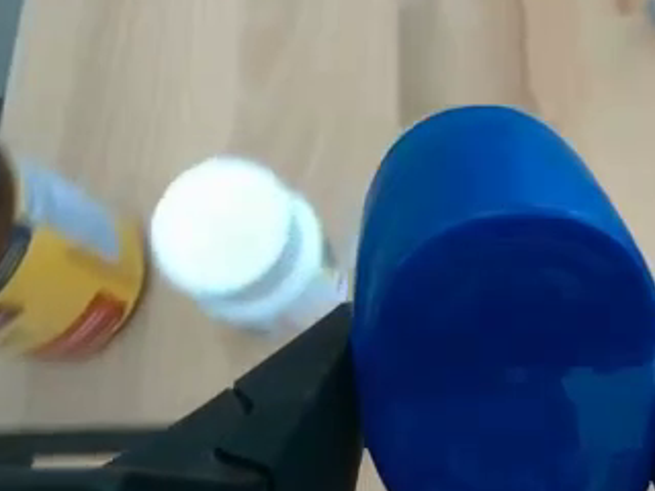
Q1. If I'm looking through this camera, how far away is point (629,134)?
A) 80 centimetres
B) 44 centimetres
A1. B) 44 centimetres

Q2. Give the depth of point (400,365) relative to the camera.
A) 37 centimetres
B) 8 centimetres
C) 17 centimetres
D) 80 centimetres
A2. B) 8 centimetres

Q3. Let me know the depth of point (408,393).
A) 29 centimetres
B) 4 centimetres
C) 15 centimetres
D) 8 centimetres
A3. D) 8 centimetres

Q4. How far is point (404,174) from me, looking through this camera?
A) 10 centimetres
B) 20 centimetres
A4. A) 10 centimetres

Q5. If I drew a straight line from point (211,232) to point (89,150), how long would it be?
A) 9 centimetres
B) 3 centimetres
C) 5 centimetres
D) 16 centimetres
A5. D) 16 centimetres

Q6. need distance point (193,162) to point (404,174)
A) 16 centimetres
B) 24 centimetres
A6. B) 24 centimetres

